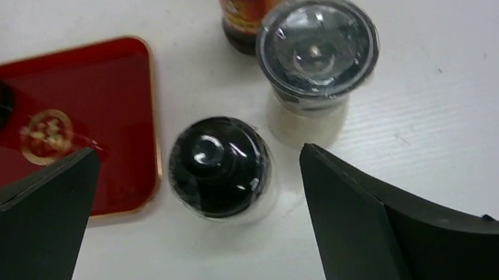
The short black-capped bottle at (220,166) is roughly 0.055 m across.
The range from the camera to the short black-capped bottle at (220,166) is 0.183 m.
